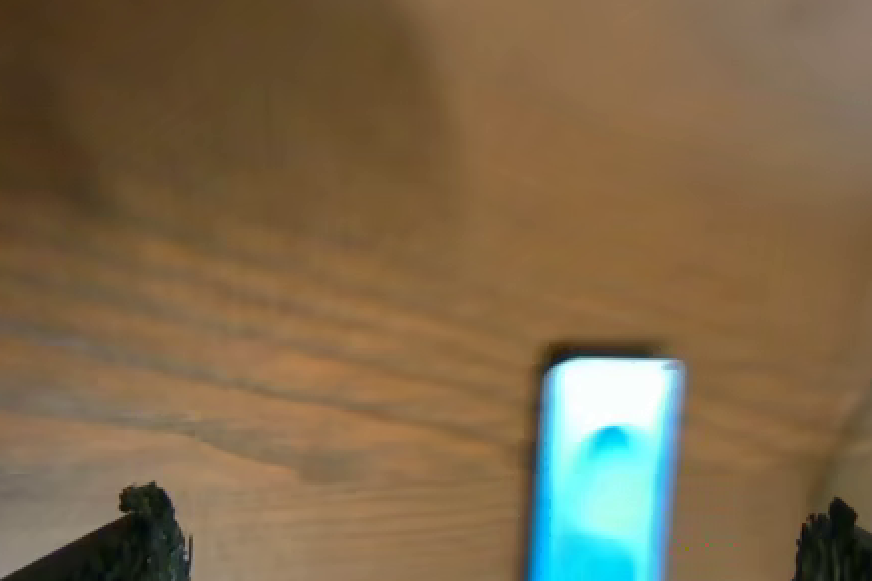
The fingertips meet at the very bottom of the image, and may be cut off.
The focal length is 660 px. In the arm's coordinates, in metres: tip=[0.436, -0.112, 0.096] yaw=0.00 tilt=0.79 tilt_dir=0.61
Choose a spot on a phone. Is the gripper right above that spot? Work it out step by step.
Phone: at (611, 395)
Spot straight below the gripper: (231, 431)
Gap right in the picture ≈ 0.150 m
Gap up in the picture ≈ -0.001 m
Picture right, in the arm's axes = (cos(yaw), sin(yaw)) = (cos(0.00), sin(0.00)) = (1.000, 0.000)
Picture up, in the arm's axes = (-sin(yaw), cos(yaw)) = (0.000, 1.000)
Move = gap right × picture right + gap up × picture up = 0.150 × (1.000, 0.000) + (-0.001) × (0.000, 1.000) = (0.150, -0.001) m
Target = tip + move = (0.436, -0.112) + (0.150, -0.001) = (0.586, -0.113) m
Length of the move = √(0.150² + (-0.001)²) = 0.150 m
Lined up (within 0.02 m)? 0.150 ≥ 0.02, so no
